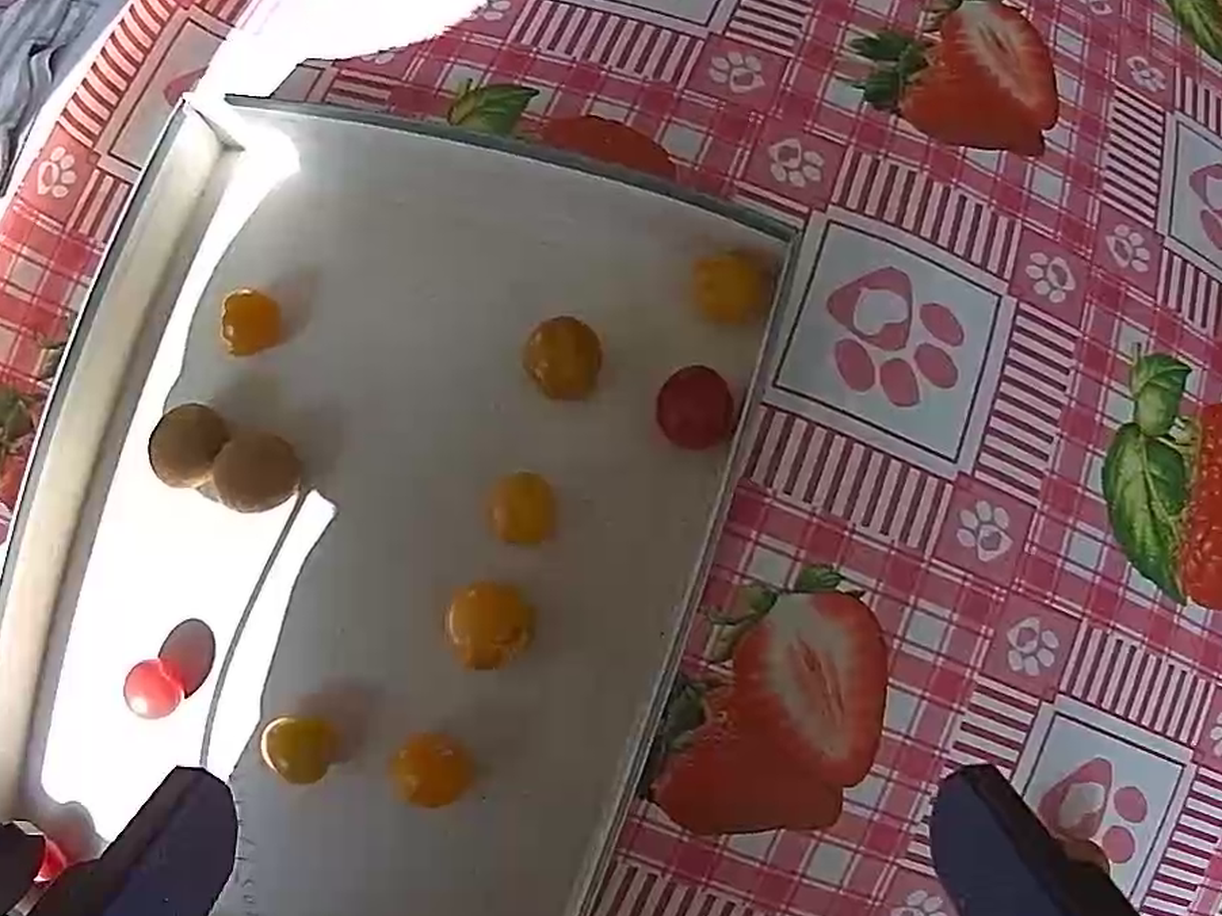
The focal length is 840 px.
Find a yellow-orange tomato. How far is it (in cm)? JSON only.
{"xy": [484, 625], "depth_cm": 22.6}
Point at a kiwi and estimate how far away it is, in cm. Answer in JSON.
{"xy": [191, 435], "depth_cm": 23.6}
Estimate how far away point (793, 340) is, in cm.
24.8
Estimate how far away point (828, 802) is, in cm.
23.9
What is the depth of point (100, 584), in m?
0.254
